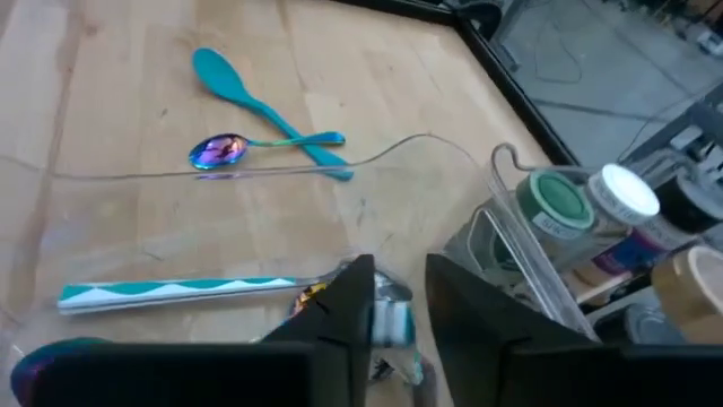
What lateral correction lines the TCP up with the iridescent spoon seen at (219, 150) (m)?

Left by 0.123 metres

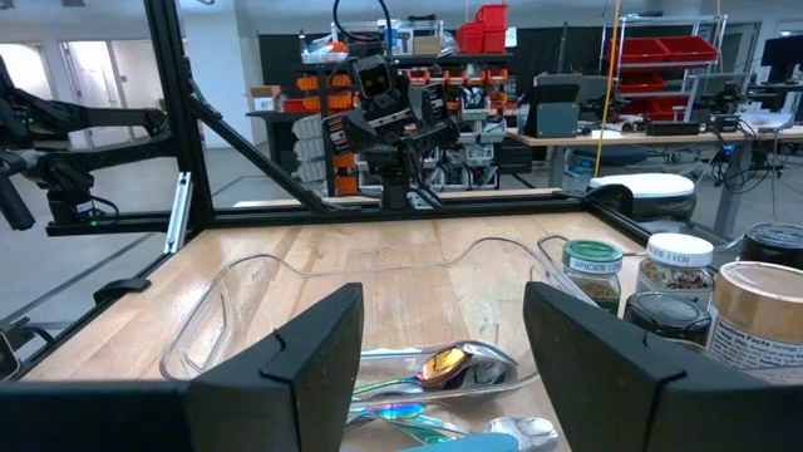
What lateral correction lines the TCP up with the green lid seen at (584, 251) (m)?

Right by 0.159 metres

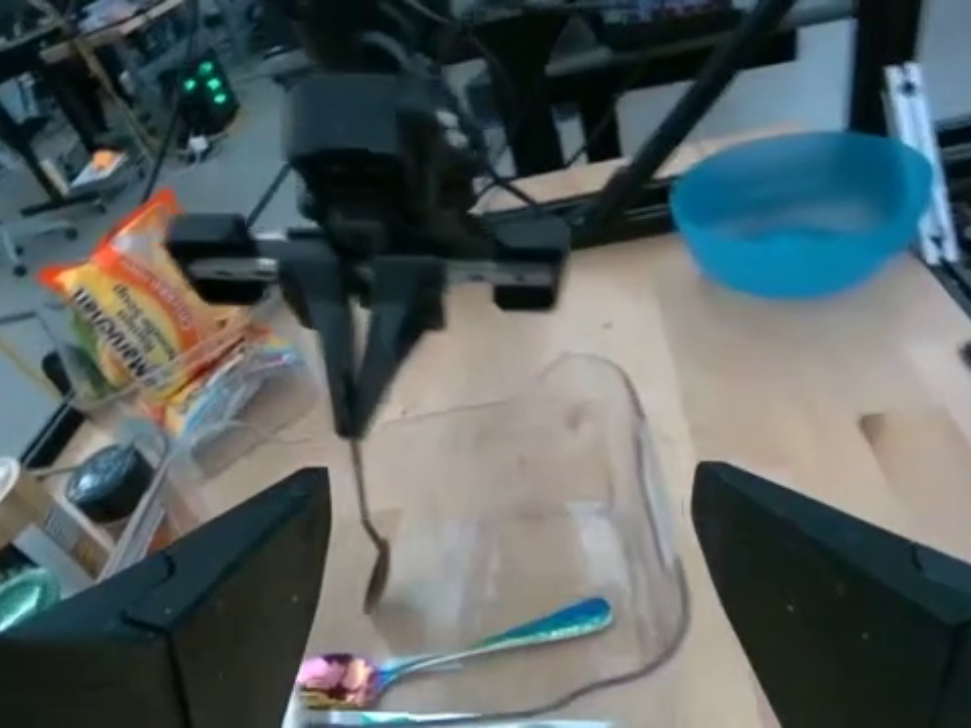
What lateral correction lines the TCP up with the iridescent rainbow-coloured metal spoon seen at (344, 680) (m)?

Left by 0.062 metres

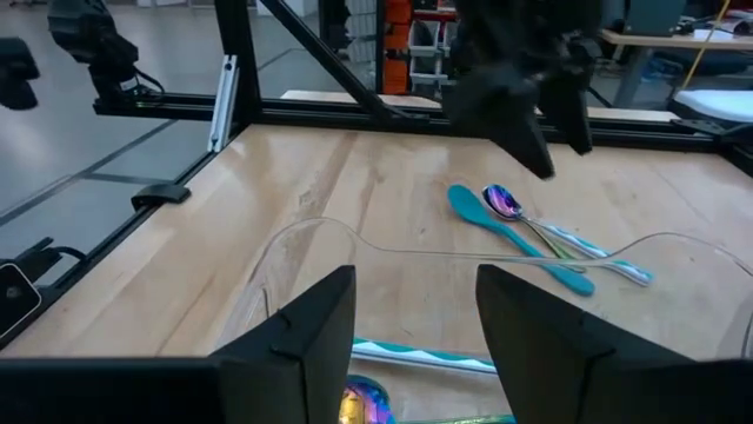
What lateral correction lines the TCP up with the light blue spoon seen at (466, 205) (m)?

Right by 0.087 metres

